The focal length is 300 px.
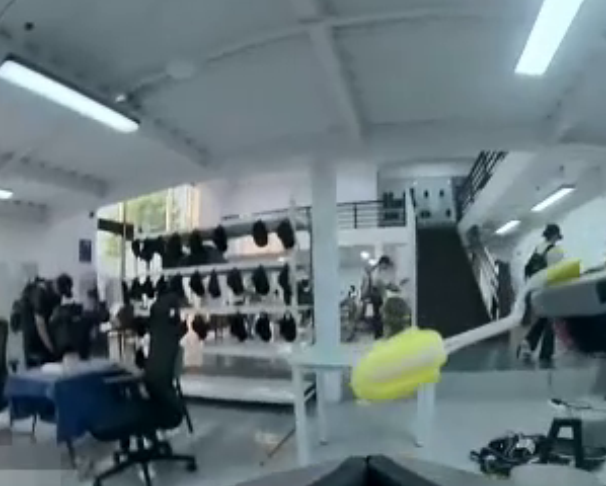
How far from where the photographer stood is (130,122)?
7.867 feet

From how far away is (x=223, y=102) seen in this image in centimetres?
287.3

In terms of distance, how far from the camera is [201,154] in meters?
3.812

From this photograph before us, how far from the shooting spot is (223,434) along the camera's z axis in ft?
7.381

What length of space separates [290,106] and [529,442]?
10.999ft

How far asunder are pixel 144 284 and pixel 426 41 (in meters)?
3.545

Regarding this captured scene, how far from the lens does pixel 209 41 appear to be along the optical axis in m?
2.110

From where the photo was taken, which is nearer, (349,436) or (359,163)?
(349,436)

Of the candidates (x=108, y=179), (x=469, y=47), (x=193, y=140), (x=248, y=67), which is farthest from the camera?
(x=108, y=179)

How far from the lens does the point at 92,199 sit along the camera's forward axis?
4256 millimetres

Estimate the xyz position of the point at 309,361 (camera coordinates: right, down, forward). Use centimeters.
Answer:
(2.2, 65.1, 160.4)

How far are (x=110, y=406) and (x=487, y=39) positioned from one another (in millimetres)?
3565

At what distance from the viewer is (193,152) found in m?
3.670

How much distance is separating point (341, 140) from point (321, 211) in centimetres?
81.1

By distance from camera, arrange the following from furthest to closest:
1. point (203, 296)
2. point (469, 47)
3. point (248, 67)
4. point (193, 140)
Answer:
point (193, 140)
point (203, 296)
point (248, 67)
point (469, 47)

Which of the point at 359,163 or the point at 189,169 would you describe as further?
the point at 189,169

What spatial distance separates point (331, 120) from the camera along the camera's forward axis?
3.157m

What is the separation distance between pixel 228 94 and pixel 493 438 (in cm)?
370.1

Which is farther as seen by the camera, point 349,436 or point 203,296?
point 203,296

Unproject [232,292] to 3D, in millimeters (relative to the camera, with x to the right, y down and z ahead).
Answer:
(-704, 472, 2988)

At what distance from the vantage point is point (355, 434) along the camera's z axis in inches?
85.33

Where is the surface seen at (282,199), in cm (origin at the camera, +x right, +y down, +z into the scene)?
(-25.8, -55.3, 394.8)

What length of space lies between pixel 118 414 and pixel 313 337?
198.5 centimetres
